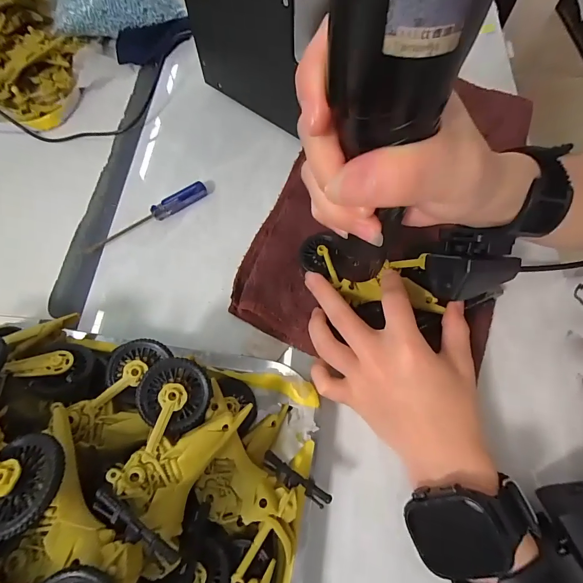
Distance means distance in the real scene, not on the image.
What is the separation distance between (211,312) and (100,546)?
16.9 centimetres

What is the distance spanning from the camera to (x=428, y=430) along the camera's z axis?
0.216 metres

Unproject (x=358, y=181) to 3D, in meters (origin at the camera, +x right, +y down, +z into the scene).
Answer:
(0.024, -0.039, 0.127)

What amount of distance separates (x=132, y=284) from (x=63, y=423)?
137 millimetres

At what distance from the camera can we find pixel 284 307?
0.901ft

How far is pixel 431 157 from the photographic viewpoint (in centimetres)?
12.4

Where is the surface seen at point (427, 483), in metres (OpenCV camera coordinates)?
(0.080, 0.114, 0.211)

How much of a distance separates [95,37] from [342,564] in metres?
0.550

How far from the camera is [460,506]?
7.39 inches

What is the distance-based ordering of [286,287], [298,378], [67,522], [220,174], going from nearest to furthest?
1. [67,522]
2. [298,378]
3. [286,287]
4. [220,174]

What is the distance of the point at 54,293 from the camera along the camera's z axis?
0.973 ft

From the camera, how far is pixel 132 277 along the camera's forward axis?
306mm

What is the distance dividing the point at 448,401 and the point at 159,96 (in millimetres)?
397

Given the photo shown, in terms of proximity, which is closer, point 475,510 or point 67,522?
point 67,522

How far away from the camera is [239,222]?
1.059ft

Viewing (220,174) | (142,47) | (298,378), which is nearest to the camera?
(298,378)

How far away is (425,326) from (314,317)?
8.6cm

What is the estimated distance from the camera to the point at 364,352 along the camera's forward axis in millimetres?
236

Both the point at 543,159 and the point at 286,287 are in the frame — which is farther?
the point at 286,287

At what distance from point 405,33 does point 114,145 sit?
0.349m

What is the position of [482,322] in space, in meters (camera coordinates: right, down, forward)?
(0.149, 0.024, 0.278)

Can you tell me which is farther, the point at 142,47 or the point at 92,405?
the point at 142,47

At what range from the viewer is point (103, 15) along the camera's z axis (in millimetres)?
381
